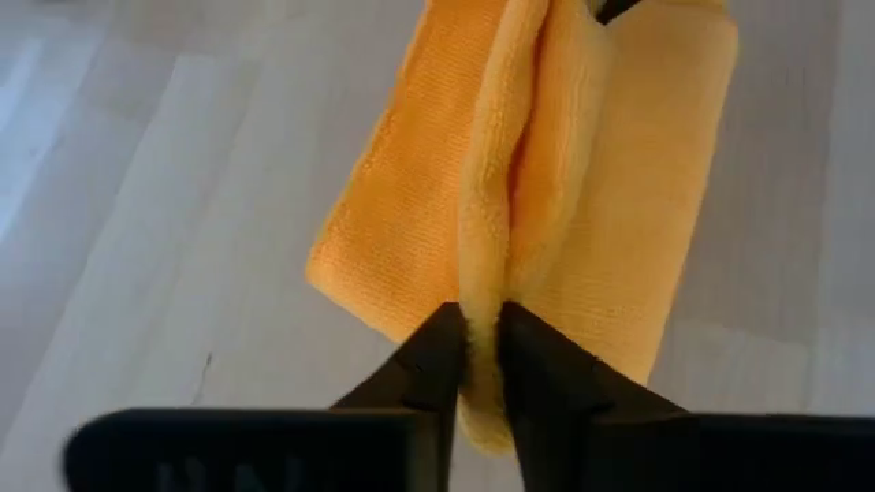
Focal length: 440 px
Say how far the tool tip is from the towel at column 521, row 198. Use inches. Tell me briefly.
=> I'd put it at 1.3 inches.
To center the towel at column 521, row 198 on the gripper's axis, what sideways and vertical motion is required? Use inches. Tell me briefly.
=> Move 0.4 inches right and 1.2 inches up.
